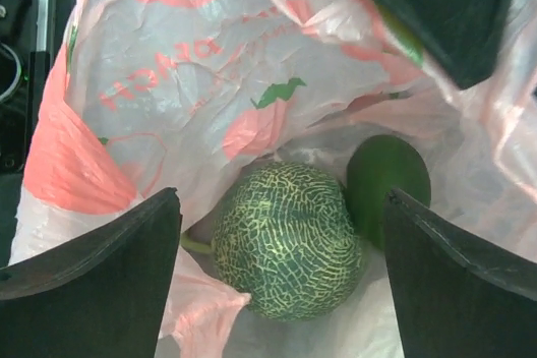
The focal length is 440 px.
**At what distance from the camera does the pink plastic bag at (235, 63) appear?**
Roughly 25.0 cm.

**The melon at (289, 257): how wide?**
Roughly 10.1 cm.

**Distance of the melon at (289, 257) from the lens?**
Roughly 28.8 cm.

